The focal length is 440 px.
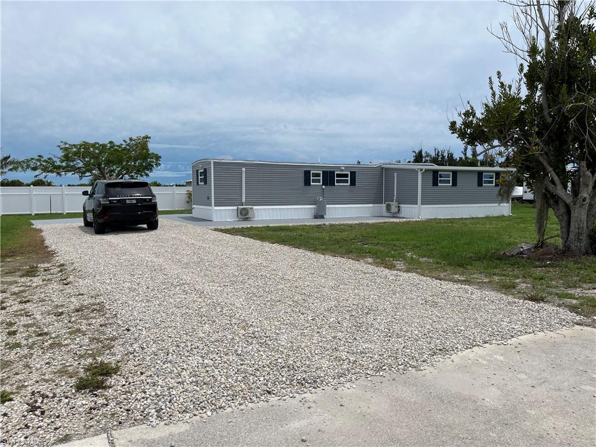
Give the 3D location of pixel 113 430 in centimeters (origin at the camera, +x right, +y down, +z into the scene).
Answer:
(-111, 124, 265)

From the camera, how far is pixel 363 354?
3.80 metres

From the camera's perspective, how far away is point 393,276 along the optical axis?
717 cm

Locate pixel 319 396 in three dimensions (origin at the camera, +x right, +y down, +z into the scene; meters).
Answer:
(0.15, 1.21, 3.08)

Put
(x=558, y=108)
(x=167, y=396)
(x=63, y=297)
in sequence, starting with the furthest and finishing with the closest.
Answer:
(x=558, y=108) > (x=63, y=297) > (x=167, y=396)

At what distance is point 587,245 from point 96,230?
12987mm

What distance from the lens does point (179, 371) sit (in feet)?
11.2

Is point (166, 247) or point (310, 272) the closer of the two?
point (310, 272)

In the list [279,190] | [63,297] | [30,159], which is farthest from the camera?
[30,159]

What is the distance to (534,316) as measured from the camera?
4895mm

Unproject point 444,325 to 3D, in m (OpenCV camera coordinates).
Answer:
(1.53, 1.06, 4.59)

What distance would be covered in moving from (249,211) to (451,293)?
14.4 meters

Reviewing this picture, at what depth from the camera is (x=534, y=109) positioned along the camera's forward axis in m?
8.71

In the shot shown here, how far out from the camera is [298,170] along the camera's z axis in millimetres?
20844

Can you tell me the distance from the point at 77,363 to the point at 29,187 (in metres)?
25.6

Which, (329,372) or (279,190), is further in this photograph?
(279,190)

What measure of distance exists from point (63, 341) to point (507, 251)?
8.36 m

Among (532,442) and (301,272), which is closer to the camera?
(532,442)

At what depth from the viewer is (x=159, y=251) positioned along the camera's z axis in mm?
10141

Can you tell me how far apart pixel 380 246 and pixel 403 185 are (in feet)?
39.9

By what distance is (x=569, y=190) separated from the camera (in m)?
9.69

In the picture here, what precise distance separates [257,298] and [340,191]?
54.8 ft

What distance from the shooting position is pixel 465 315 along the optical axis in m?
4.95
